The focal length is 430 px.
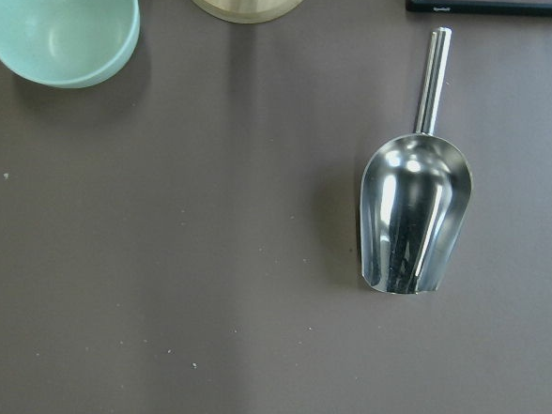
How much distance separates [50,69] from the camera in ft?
1.334

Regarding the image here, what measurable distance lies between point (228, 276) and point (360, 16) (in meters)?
0.288

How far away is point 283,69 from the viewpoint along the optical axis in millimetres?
428

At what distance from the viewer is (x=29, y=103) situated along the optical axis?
0.429 m

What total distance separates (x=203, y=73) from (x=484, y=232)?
0.314 metres

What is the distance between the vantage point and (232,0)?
1.391 ft

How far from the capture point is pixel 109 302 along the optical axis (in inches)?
16.27

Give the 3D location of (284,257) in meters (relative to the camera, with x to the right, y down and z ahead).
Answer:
(0.009, 0.048, 0.415)

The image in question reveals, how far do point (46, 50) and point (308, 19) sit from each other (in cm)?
25.4

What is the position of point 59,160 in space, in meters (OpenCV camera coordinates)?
(-0.210, -0.046, 0.424)

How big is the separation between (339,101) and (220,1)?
153 mm

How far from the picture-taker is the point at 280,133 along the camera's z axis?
42.3 centimetres

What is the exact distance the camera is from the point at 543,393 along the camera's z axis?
402mm

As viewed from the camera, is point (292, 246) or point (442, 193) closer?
point (442, 193)

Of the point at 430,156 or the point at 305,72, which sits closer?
the point at 430,156

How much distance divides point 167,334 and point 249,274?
0.095 metres

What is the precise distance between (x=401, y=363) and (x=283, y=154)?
0.745 feet

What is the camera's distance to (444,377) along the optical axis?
0.404 metres

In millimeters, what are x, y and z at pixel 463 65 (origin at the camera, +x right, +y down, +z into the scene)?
(185, -140, 426)

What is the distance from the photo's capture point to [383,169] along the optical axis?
0.385 meters

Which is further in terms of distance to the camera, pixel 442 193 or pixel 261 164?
pixel 261 164
